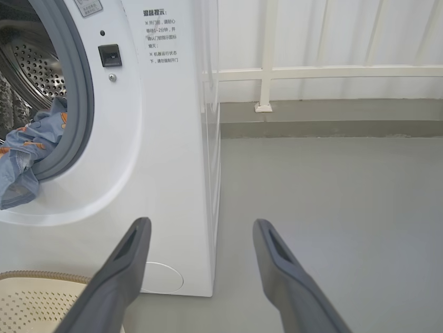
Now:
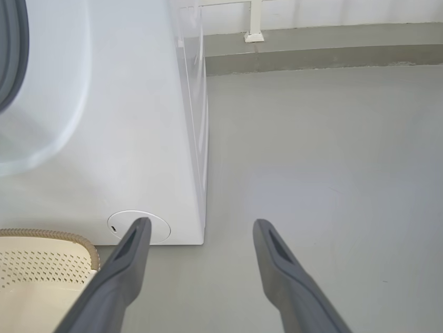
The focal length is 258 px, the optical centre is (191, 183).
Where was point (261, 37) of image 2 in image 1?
[270, 108]
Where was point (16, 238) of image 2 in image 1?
[46, 280]
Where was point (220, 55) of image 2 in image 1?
[233, 122]
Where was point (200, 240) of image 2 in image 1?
[209, 293]
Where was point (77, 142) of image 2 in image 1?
[114, 203]
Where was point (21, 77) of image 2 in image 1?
[80, 152]
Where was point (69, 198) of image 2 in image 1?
[98, 247]
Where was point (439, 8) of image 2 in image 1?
[432, 86]
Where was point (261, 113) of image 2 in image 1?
[268, 175]
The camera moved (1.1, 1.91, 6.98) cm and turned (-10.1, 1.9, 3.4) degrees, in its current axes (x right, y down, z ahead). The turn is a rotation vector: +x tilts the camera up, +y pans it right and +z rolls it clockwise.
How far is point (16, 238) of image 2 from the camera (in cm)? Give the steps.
Same point in image 1: (46, 280)
Lens distortion: small
With the camera's turn undone = (46, 280) rotated by (10.1, -1.9, -3.4) degrees = (47, 240)
Shift in x = 47 - 16 = 31 px
Pixels from centre = 47 - 191 = -144 px
Depth = (focal length × move right - pixels from centre × move ahead) / shift = (258 × 1.1 - (-144) × 6.98) / 31 = (283.8 - (-1005.12)) / 31 = 1288.92 / 31 = 41.6 cm
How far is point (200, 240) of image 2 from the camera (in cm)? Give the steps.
Same point in image 1: (209, 293)
Lens distortion: small
With the camera's turn undone = (209, 293) rotated by (10.1, -1.9, -3.4) degrees = (204, 241)
Shift in x = 204 - 200 = 4 px, too small to triangulate
Estimated depth ≈ 47.8 cm
